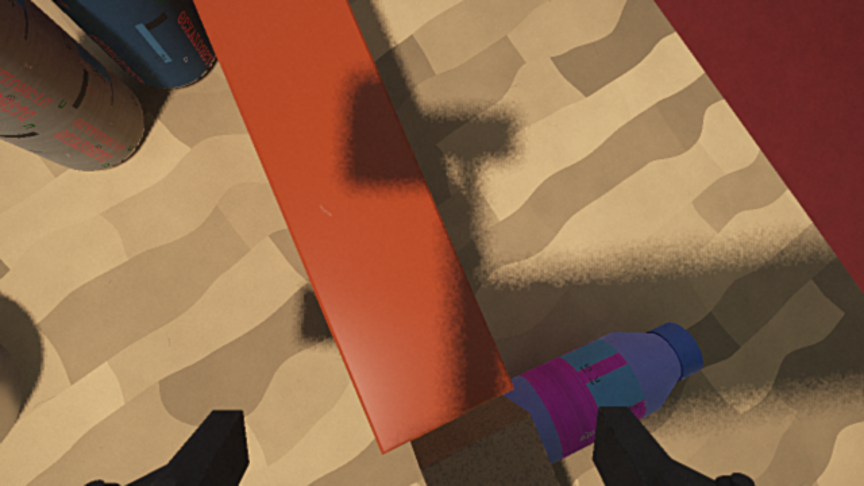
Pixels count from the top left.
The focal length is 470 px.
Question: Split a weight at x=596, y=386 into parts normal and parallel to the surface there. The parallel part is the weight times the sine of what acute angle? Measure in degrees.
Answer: 23 deg

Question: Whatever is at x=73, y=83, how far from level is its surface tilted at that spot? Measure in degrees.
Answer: 90 deg

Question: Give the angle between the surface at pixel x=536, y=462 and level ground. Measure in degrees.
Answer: 0 deg

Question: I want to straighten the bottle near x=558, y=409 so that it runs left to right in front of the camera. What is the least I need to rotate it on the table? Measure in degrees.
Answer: 22 deg

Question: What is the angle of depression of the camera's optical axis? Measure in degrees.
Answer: 79 deg

